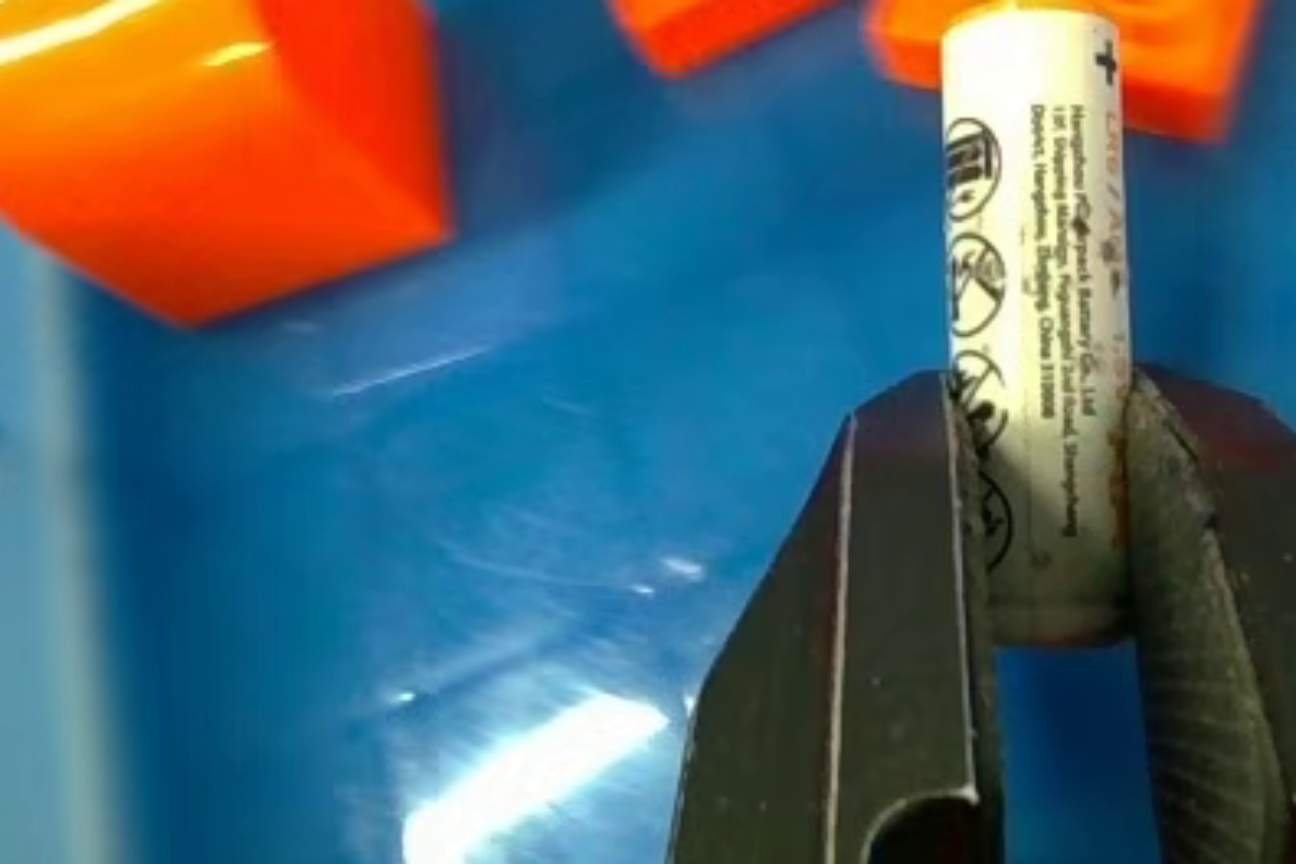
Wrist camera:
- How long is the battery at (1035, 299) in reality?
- About 4.6cm.
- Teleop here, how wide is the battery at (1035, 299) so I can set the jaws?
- About 1.3cm.
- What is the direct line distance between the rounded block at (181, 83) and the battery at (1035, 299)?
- About 7.2cm.
